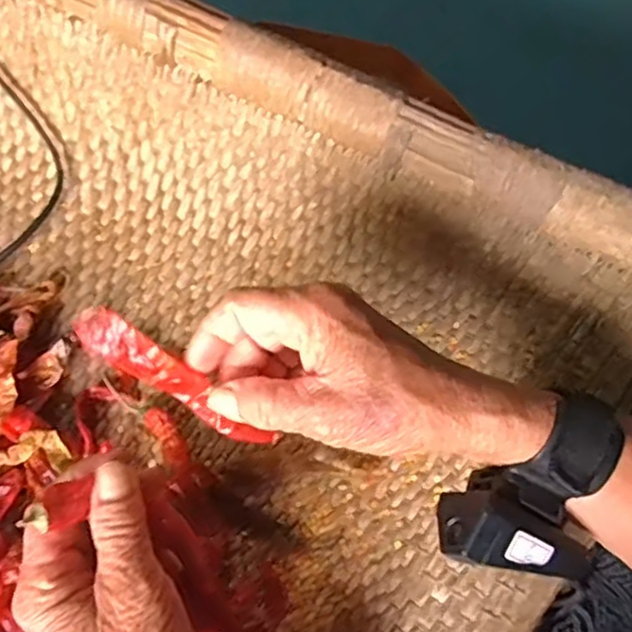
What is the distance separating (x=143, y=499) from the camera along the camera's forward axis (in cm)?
30.4

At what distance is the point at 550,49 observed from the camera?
156.9cm

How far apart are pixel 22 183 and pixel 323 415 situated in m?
0.333

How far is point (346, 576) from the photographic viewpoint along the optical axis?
0.365 metres

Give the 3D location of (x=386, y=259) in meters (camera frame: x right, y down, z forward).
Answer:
(0.044, -0.035, 0.423)

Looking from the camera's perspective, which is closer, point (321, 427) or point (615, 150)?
point (321, 427)

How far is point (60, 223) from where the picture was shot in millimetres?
474

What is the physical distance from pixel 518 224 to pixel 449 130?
0.223ft

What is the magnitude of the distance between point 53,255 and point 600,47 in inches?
56.81

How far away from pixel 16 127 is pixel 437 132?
30.9 centimetres

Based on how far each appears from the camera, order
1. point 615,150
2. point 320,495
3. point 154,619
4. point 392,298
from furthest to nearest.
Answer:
point 615,150
point 392,298
point 320,495
point 154,619

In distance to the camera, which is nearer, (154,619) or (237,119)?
(154,619)

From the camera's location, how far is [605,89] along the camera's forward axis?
1.550 m

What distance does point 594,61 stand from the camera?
1535mm

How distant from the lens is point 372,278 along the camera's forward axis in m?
0.425

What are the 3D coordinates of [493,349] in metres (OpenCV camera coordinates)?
(0.104, 0.020, 0.395)

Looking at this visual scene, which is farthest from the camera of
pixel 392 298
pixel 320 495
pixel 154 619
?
pixel 392 298

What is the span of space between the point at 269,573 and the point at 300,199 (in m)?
0.226

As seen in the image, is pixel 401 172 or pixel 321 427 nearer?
pixel 321 427

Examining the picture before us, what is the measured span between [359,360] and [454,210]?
16.1cm

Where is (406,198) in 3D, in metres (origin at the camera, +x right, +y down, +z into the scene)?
(0.055, -0.072, 0.411)

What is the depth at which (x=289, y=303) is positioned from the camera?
284mm

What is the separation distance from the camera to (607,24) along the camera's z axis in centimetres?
147.2
